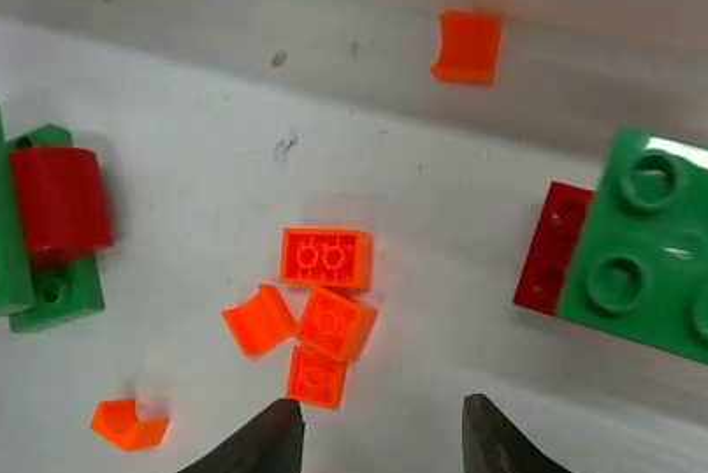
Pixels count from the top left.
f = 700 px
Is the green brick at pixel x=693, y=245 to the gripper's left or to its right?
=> right
